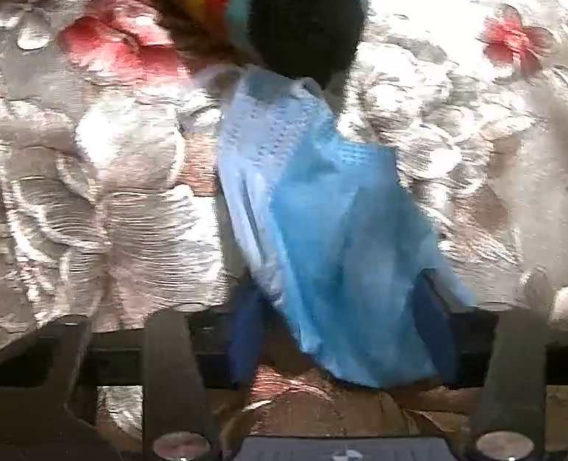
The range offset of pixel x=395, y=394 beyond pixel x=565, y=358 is 7.4 centimetres.
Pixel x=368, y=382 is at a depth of 14.8 centimetres.
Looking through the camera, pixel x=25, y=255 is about 16.3 centimetres away.
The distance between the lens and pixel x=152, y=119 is 18.0 centimetres.
